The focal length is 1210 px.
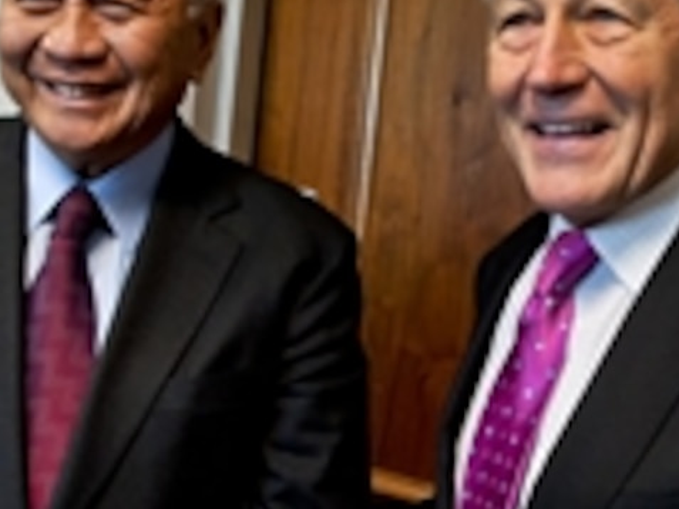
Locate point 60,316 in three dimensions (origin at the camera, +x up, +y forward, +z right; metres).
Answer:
(-0.06, 1.17, -0.27)

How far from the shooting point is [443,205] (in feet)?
6.07

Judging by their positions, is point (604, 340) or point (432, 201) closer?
point (604, 340)

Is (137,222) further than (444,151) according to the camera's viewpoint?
No

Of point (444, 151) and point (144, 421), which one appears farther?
point (444, 151)

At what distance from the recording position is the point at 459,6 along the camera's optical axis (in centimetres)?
183

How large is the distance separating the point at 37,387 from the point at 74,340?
56mm

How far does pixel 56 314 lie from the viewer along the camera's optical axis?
118cm

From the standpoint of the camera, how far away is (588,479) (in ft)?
3.27

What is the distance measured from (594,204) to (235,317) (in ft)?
1.17

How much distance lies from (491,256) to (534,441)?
0.33m

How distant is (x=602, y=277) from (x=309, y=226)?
30cm

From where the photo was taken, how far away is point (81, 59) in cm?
114

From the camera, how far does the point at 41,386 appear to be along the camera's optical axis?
3.79ft

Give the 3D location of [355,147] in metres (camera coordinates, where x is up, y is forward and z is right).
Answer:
(0.17, 1.94, 0.03)

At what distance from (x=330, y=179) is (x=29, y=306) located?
2.81 feet

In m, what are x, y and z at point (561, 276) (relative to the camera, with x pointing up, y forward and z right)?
(-0.02, 1.15, 0.21)

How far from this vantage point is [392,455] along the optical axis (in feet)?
6.24

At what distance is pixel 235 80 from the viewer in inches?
78.9

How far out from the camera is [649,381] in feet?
3.27

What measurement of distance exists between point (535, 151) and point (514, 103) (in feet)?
0.16
